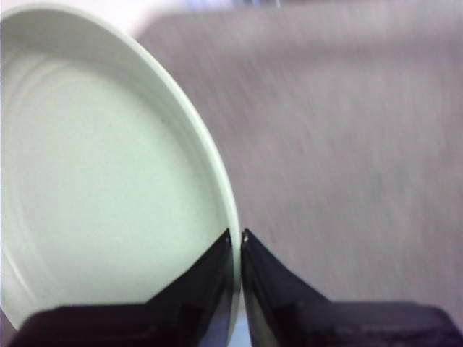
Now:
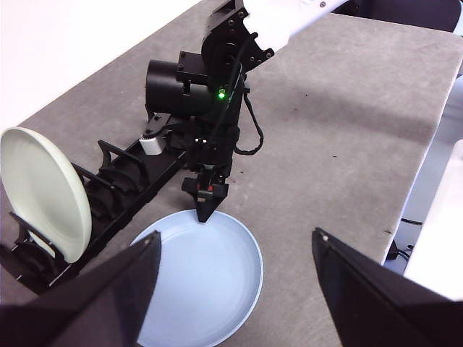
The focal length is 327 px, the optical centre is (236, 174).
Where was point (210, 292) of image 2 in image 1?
out of view
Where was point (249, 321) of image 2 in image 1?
out of view
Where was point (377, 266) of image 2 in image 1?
on the gripper
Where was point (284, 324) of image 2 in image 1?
out of view
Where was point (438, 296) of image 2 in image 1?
on the gripper
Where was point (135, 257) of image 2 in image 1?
on the gripper
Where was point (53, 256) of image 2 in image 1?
out of view
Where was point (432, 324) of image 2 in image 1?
on the gripper
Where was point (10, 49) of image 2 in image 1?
out of view
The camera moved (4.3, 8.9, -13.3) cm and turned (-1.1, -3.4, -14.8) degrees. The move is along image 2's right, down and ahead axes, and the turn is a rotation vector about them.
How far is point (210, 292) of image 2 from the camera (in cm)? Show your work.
Same point in image 1: out of view, so can't triangulate
Depth ≈ 43.6 cm
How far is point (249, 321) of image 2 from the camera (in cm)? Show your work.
Same point in image 1: out of view, so can't triangulate
Depth ≈ 41.0 cm
